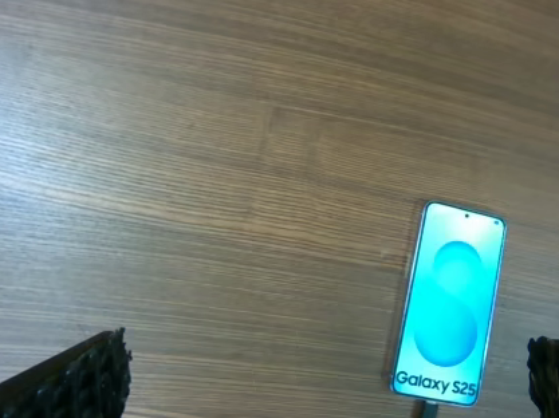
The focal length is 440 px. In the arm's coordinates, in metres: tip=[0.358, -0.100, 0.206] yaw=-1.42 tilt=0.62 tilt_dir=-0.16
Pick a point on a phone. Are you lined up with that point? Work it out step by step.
Phone: pixel (440, 357)
Going straight down, the gripper lands at: (270, 292)
Offset right in the picture ≈ 0.126 m
Offset up in the picture ≈ -0.048 m
Picture right, in the arm's axes = (cos(yaw), sin(yaw)) = (cos(-1.42), sin(-1.42)) = (0.150, -0.989)
Picture up, in the arm's axes = (-sin(yaw), cos(yaw)) = (0.989, 0.150)
Move = offset right × picture right + offset up × picture up = 0.126 × (0.150, -0.989) + (-0.048) × (0.989, 0.150) = (-0.029, -0.132) m
Target = tip + move = (0.358, -0.100) + (-0.029, -0.132) = (0.329, -0.232) m
Distance to move = √((-0.029)² + (-0.132)²) = 0.135 m
Lined up (within 0.02 m)? 0.135 ≥ 0.02, so no
